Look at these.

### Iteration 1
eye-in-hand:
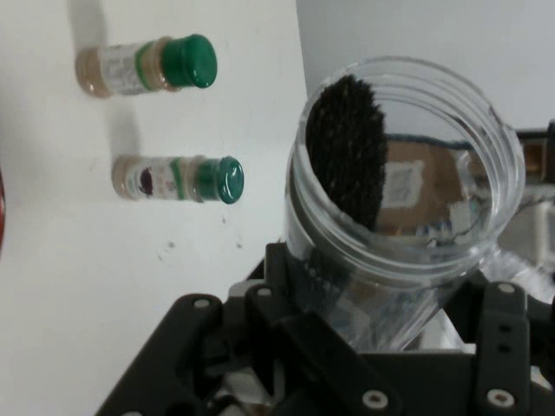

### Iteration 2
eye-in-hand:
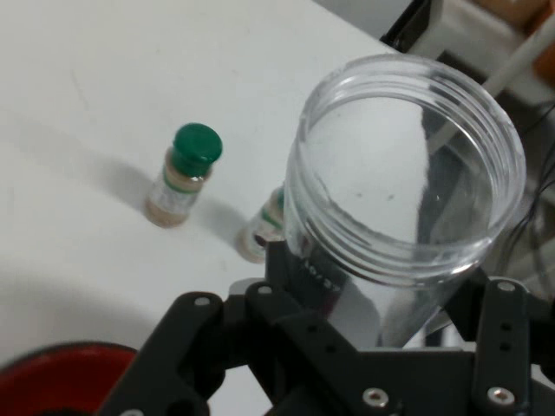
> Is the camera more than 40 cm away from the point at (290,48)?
yes
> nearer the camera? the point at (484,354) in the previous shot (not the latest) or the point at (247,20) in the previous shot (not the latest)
the point at (484,354) in the previous shot (not the latest)
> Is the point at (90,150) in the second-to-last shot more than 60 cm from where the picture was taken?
no
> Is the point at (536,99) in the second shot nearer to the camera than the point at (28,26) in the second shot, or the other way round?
the point at (28,26) in the second shot
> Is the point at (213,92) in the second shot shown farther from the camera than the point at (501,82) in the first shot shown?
no
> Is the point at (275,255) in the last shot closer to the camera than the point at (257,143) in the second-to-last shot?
yes
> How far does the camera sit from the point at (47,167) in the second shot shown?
approximately 43.3 cm
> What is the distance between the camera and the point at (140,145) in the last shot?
approximately 48.4 cm
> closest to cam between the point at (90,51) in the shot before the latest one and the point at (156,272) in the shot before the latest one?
the point at (90,51) in the shot before the latest one
